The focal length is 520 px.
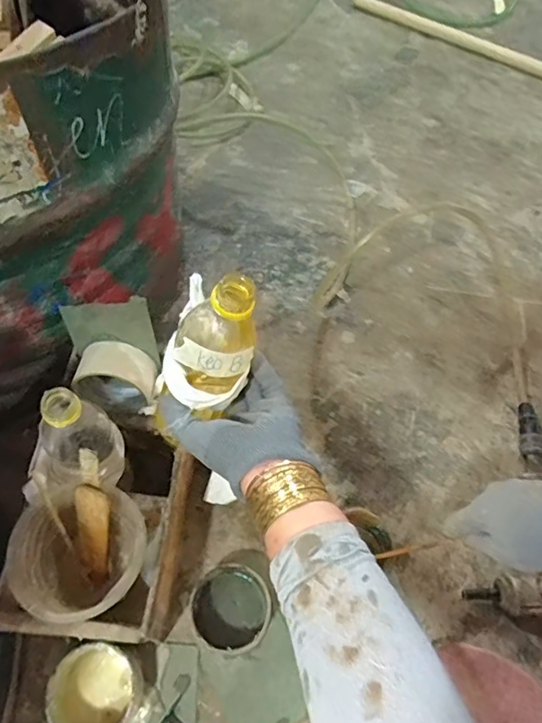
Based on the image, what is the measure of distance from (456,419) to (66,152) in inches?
21.75

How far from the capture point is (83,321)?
54.1 centimetres

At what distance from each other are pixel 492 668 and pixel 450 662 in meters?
0.043

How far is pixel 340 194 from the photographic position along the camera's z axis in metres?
0.877

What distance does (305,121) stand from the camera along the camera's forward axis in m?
0.973

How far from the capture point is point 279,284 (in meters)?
0.787

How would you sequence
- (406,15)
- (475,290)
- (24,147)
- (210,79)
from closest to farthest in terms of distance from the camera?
(24,147) → (475,290) → (210,79) → (406,15)

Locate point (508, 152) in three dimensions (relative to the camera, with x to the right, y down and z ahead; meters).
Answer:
(0.444, -0.392, 0.964)

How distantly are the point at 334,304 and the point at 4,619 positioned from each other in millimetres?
555

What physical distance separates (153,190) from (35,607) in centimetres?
42.8

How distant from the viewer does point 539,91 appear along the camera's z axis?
3.496 feet

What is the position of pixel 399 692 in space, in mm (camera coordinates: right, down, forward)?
(64, 165, 256)

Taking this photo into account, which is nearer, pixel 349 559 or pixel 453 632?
pixel 349 559

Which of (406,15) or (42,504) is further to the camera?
(406,15)

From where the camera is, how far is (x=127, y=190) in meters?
0.524

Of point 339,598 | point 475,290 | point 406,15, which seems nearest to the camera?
point 339,598

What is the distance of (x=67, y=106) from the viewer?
0.418m

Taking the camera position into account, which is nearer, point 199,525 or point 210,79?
point 199,525

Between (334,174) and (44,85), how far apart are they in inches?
23.05

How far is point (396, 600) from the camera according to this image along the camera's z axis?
0.301 metres

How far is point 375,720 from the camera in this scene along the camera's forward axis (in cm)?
24.9

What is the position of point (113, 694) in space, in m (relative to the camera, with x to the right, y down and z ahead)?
(-0.159, 0.336, 0.520)

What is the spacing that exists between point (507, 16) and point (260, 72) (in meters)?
0.625
